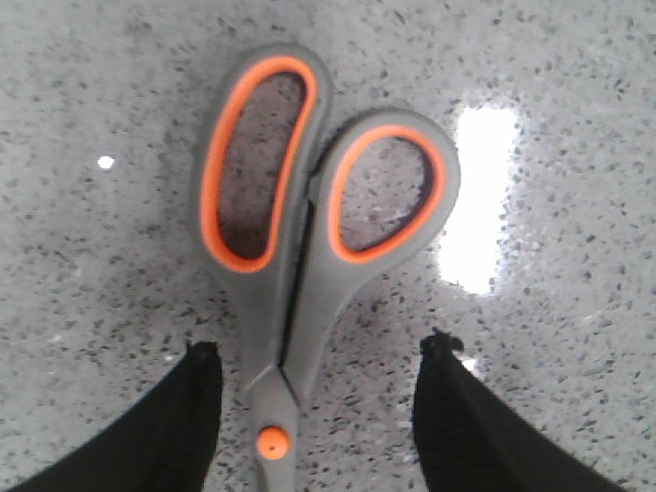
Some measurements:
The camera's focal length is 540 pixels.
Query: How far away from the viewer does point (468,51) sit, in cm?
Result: 16 centimetres
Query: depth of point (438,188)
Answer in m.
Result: 0.16 metres
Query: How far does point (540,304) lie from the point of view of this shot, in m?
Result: 0.17 metres
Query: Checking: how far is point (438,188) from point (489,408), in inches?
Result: 3 inches
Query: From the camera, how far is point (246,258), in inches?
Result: 7 inches
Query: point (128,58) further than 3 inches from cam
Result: Yes
